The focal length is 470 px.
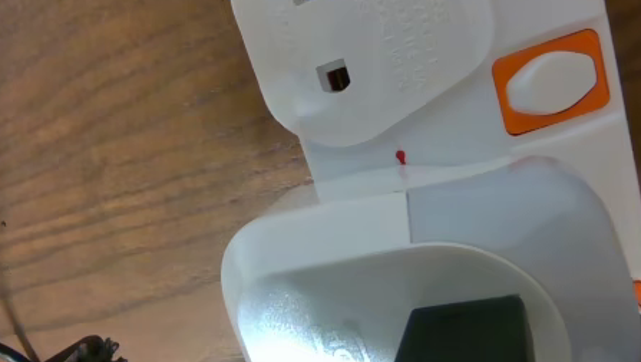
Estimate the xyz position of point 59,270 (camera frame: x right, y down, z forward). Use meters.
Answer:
(-0.096, 0.033, 0.172)

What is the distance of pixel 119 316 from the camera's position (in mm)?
170

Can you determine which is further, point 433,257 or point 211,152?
point 211,152

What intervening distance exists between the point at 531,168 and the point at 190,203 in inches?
4.17

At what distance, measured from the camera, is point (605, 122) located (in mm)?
91

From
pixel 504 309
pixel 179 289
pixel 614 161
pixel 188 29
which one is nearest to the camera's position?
pixel 504 309

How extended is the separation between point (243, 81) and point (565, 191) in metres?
0.091

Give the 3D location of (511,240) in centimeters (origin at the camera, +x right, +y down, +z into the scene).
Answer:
(2.8, 0.9, 6.7)

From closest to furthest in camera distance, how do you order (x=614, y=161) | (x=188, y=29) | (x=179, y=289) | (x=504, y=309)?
(x=504, y=309) < (x=614, y=161) < (x=188, y=29) < (x=179, y=289)

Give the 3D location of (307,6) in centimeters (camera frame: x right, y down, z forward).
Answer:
(-0.2, -3.5, 9.3)

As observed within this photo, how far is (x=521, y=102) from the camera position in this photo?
90 mm

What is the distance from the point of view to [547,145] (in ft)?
0.301

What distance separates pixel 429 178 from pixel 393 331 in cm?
2.7

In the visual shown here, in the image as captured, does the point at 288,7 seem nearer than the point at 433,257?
No

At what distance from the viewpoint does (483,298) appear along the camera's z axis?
67 millimetres

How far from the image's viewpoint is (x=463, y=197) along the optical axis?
7.2 centimetres

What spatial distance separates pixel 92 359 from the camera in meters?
0.085

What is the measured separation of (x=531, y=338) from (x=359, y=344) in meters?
0.027

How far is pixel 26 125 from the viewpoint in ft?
0.517

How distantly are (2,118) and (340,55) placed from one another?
5.12 inches

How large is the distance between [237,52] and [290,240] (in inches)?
2.79

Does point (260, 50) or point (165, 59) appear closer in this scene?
point (260, 50)

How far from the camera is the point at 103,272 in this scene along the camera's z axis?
0.547ft
